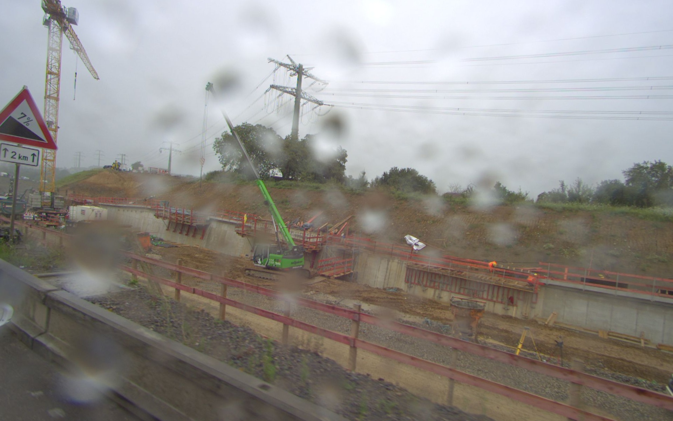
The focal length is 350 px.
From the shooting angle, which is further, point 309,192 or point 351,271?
point 309,192

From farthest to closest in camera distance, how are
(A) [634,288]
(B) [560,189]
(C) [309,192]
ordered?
(C) [309,192]
(B) [560,189]
(A) [634,288]

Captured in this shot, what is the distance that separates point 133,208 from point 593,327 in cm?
6746

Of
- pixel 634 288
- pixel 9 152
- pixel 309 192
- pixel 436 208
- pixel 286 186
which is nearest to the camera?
pixel 9 152

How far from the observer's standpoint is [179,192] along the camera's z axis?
6819 centimetres

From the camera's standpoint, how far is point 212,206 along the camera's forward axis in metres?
55.0

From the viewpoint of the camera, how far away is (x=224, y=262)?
107ft

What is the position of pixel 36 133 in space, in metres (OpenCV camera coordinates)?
(-5.83, -1.60, 6.69)

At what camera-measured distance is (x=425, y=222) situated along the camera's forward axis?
3682 cm

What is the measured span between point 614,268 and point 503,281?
8422mm

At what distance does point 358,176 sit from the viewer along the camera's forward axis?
57.2 meters

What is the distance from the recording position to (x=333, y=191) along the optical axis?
49.7 meters

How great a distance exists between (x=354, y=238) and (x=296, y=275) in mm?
7275

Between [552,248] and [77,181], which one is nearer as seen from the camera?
[77,181]

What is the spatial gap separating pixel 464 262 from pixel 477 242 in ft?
9.72

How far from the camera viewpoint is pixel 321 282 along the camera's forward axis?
90.4ft

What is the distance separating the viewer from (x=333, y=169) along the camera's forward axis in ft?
257

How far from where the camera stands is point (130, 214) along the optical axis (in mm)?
62685

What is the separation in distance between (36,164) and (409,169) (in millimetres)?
67732

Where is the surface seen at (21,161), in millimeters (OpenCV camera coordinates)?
(-5960, -1053, 6508)

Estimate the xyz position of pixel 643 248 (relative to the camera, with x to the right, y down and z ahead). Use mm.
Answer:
(23595, 2165, 26753)

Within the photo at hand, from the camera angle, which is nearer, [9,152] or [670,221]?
[9,152]

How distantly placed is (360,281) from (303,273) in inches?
259
